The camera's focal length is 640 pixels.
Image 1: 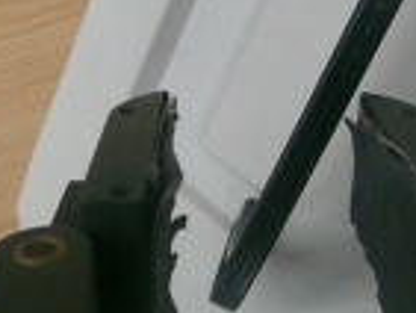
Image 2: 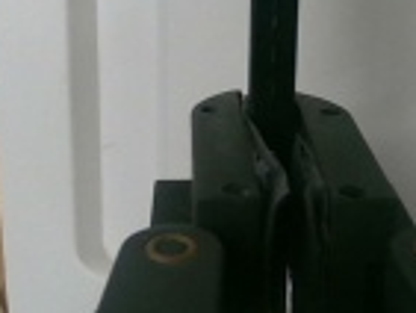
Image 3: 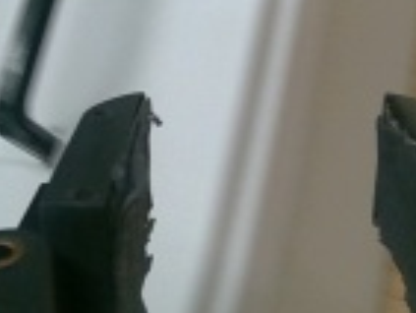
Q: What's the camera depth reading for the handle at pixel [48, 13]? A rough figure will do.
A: roughly 22 centimeters
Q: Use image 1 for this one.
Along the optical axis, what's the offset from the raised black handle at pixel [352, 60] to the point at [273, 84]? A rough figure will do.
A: roughly 7 centimeters
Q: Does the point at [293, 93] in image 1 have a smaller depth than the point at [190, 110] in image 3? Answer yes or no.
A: yes
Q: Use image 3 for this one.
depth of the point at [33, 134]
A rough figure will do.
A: roughly 22 centimeters
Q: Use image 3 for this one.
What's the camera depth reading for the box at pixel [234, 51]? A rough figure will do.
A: roughly 21 centimeters
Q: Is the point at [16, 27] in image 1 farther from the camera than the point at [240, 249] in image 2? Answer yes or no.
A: yes
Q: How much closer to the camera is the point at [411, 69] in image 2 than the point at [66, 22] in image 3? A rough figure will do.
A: 9 centimeters
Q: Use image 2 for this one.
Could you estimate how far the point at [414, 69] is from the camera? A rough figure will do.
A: roughly 18 centimeters
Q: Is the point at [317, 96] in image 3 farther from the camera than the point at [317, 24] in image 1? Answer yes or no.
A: yes
